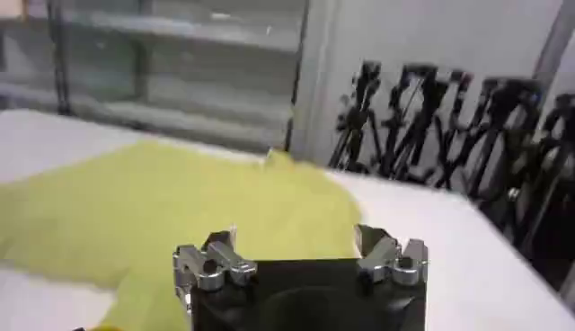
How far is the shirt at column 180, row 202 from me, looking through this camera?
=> Around 359 millimetres.
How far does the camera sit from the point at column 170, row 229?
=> Around 313 millimetres.
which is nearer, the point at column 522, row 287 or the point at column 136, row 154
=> The point at column 522, row 287.
